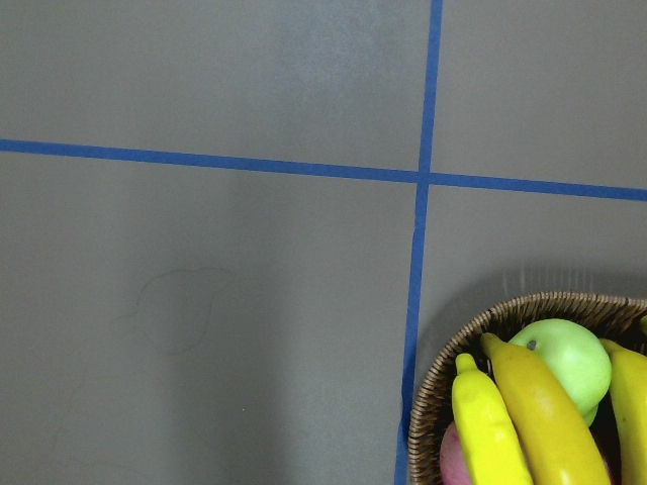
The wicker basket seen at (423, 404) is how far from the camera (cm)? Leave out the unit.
33

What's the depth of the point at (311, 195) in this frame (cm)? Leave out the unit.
40

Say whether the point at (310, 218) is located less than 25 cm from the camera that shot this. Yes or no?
No

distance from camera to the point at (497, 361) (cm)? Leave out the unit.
30

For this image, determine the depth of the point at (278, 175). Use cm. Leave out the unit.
39

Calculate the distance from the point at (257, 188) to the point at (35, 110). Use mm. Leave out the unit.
197

